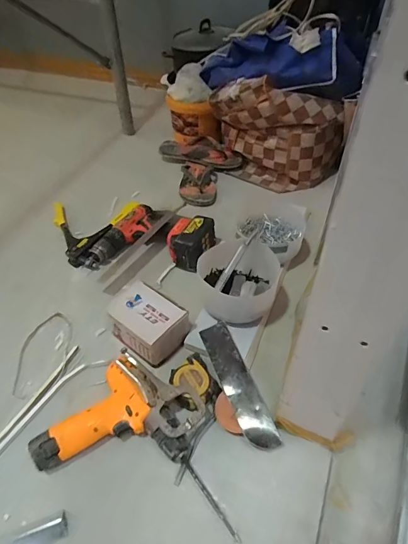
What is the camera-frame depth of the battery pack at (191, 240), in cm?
84.8
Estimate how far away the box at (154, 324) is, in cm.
68.8
